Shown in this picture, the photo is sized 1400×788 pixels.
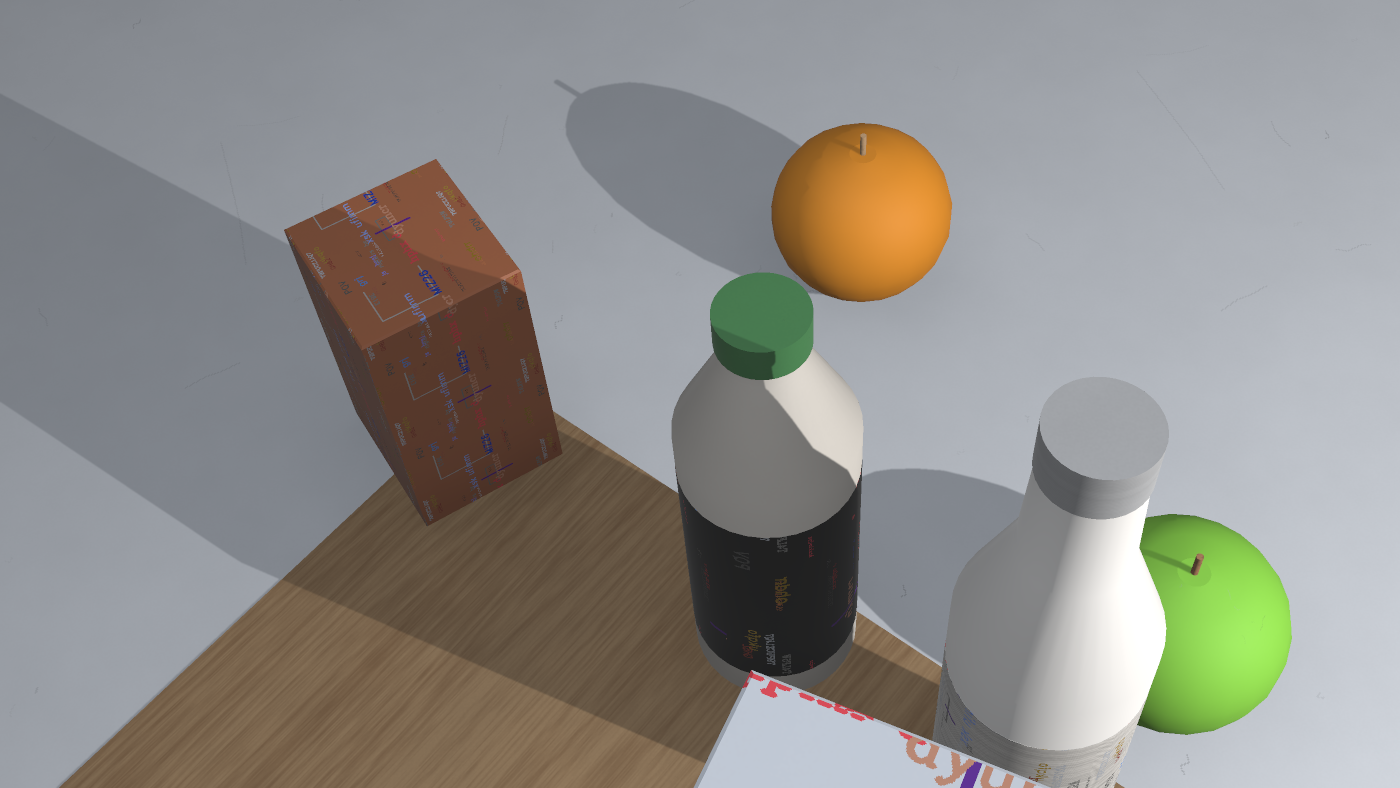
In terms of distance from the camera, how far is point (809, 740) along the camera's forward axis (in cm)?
24.4

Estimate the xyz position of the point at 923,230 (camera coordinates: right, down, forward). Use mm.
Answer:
(92, -67, 660)

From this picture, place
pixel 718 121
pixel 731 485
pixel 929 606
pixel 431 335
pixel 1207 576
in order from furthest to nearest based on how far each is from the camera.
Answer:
pixel 718 121 → pixel 929 606 → pixel 431 335 → pixel 1207 576 → pixel 731 485

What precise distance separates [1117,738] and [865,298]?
0.869 feet

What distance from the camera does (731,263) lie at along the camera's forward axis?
2.375 ft

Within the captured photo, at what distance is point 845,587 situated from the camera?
557 mm

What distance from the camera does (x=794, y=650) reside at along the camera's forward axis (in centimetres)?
56.9

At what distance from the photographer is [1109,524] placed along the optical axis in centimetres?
38.8

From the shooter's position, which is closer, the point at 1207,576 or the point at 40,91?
the point at 1207,576

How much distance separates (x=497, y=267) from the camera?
0.57 meters

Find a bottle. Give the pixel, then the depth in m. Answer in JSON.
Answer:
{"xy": [1063, 600], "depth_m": 0.415}

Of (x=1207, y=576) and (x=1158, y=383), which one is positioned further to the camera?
(x=1158, y=383)

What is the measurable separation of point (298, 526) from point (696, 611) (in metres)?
0.18

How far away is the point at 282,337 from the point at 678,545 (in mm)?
211

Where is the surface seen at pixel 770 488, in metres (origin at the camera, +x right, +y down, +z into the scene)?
(0.021, 0.029, 0.489)

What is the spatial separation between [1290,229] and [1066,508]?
0.39 metres

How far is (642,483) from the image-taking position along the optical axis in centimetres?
65.5

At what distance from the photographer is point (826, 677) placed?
0.60 metres
